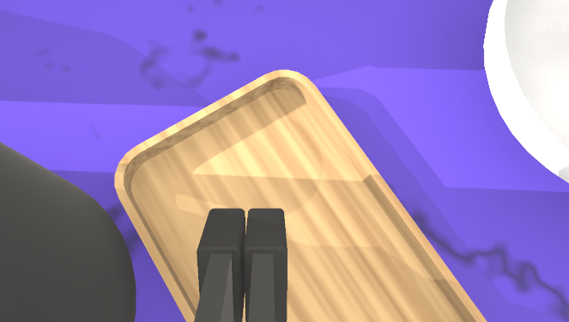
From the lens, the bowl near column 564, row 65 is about six inches away.
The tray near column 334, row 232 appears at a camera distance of five inches.
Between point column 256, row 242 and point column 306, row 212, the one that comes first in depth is point column 256, row 242.
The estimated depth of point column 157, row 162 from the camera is five inches.
